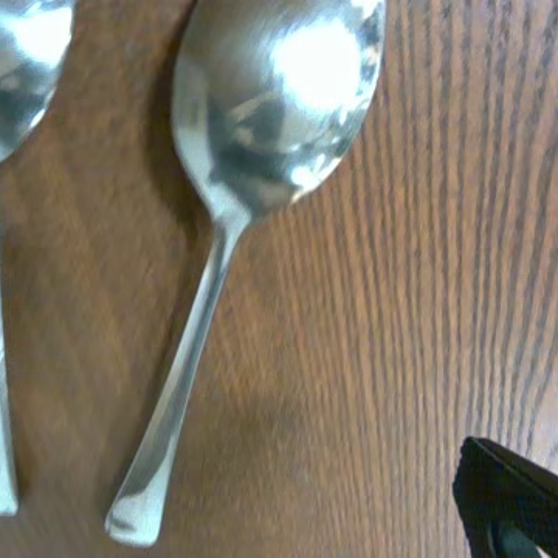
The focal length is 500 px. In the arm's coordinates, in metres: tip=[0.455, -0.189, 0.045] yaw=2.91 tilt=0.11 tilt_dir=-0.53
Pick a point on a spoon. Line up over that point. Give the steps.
Spoon: at (279, 56)
Going straight down, the gripper lands at: (228, 330)
Gap right in the image ≈ 0.010 m
Gap up in the image ≈ 0.071 m
Image right, in the arm's axes = (cos(yaw), sin(yaw)) = (cos(2.91), sin(2.91)) = (-0.973, 0.230)
Image up, in the arm's axes = (-sin(yaw), cos(yaw)) = (-0.230, -0.973)
Move = gap right × image right + gap up × image up = 0.010 × (-0.973, 0.230) + 0.071 × (-0.230, -0.973) = (-0.026, -0.067) m
Goal = tip + move = (0.455, -0.189) + (-0.026, -0.067) = (0.429, -0.256) m
Length of the move = √((-0.026)² + (-0.067)²) = 0.072 m
Lined up to begin with (within 0.02 m)? 0.072 ≥ 0.02, so no
